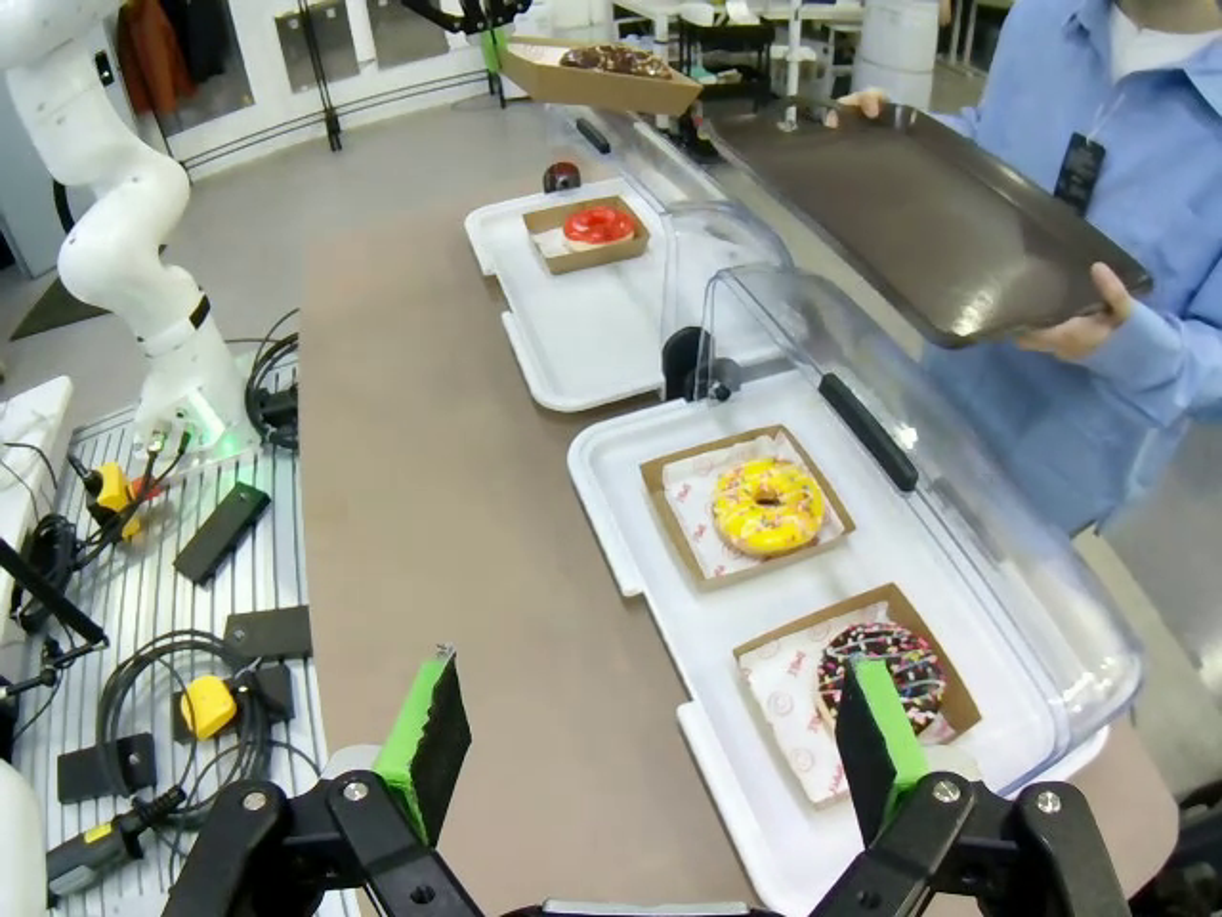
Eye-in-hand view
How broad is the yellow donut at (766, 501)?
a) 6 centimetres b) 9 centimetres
b)
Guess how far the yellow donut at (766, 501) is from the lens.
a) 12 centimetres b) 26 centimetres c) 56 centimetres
c)
